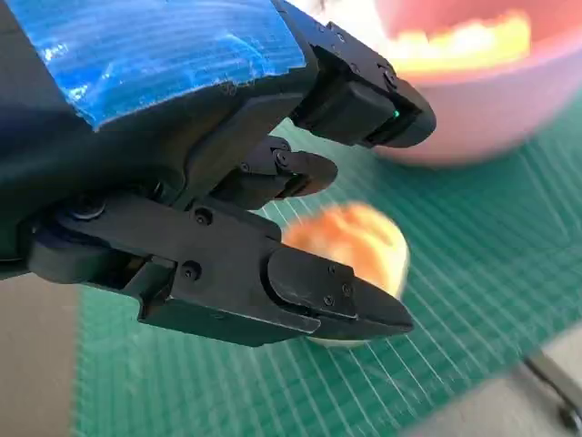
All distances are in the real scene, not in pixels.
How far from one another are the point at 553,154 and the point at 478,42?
0.09m

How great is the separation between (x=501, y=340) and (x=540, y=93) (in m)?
0.13

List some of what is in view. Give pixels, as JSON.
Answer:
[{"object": "blue tape", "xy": [155, 45]}]

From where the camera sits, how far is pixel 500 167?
244 millimetres

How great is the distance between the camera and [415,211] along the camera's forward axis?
9.32 inches

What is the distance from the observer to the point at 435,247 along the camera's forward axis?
21.3 cm

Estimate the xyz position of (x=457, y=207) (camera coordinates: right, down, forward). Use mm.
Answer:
(109, -9, 230)

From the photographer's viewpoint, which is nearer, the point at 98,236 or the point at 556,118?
the point at 98,236

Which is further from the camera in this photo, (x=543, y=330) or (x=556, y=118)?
(x=556, y=118)

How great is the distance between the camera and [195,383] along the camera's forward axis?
194mm

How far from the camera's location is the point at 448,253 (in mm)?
208

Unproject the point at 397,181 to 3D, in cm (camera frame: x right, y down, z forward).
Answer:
(7.9, -2.9, 26.1)

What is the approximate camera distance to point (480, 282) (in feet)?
0.62

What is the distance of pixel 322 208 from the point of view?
0.27 metres

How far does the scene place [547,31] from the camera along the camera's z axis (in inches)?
10.04

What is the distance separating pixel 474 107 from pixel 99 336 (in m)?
0.27

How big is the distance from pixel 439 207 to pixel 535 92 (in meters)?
0.08

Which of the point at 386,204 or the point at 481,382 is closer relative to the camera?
the point at 481,382
